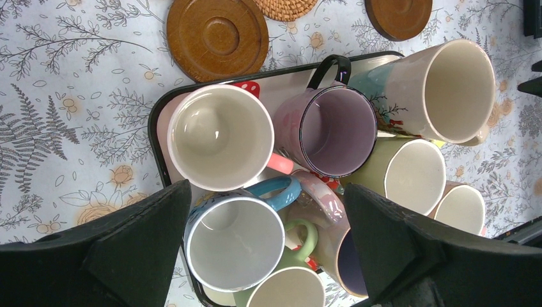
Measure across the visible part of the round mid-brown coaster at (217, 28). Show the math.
Actual size ≈ 10.7 cm
Edges: (168, 40), (268, 40)
Size in the image = 268 − 168 = 100 px
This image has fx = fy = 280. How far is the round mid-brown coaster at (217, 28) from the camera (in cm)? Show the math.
Depth = focal length × actual size ÷ size in the image = 280 × 10.7 ÷ 100 = 30.0 cm
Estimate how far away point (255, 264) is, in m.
0.244
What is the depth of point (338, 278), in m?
0.249
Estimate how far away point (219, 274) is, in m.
0.232
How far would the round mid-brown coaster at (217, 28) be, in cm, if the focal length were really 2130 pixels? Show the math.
Depth = focal length × actual size ÷ size in the image = 2130 × 10.7 ÷ 100 = 227.9 cm
